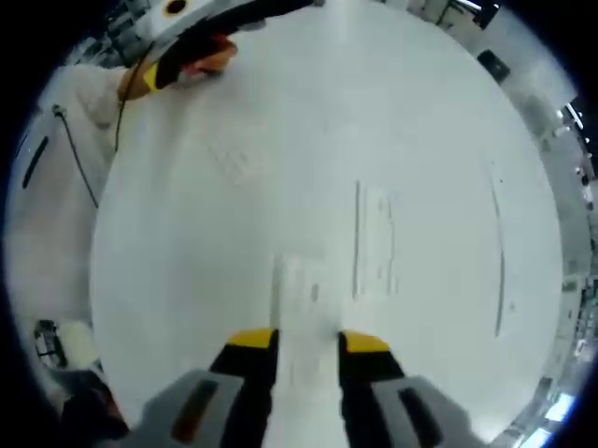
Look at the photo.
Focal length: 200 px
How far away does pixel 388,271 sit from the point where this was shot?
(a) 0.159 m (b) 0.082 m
a
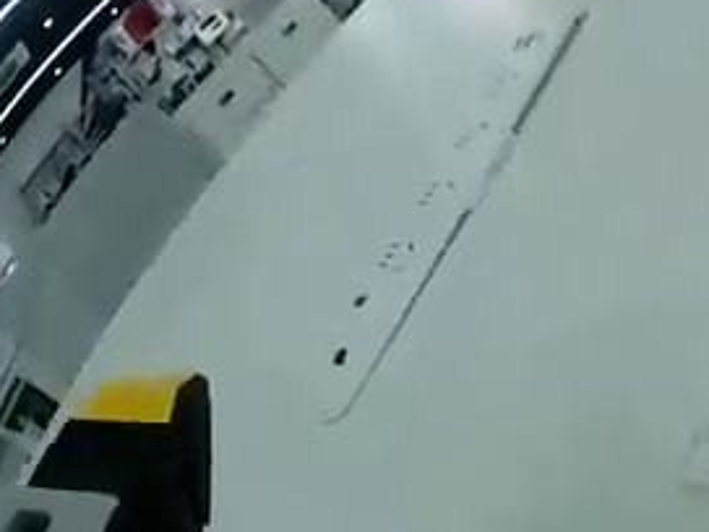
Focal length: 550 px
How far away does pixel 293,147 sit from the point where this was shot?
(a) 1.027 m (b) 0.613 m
b
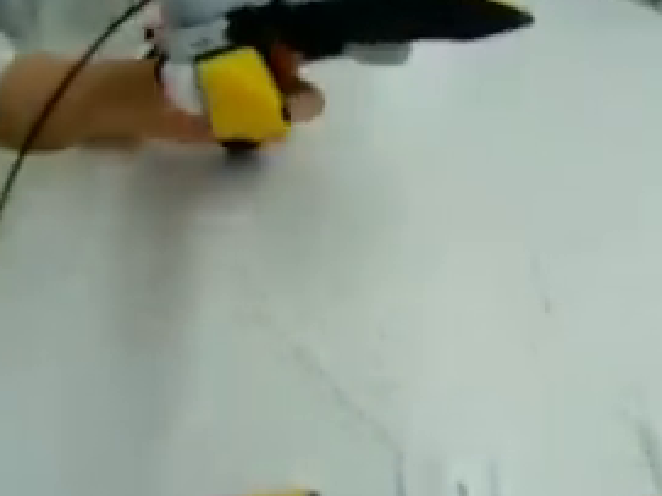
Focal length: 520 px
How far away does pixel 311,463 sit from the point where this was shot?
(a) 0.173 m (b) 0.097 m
a
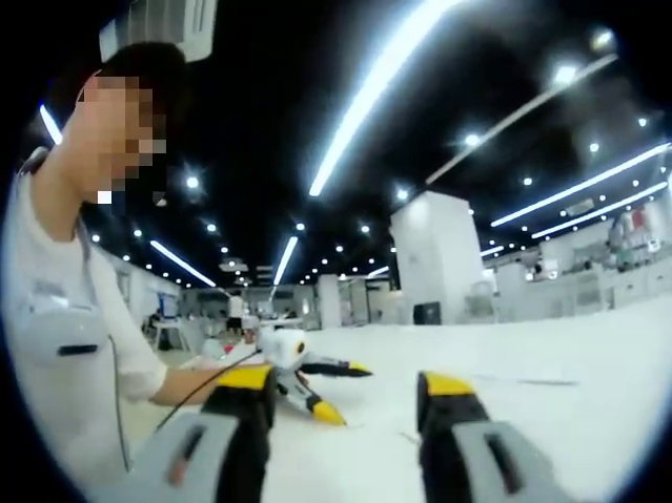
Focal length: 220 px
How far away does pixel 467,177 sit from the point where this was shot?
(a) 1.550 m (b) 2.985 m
b
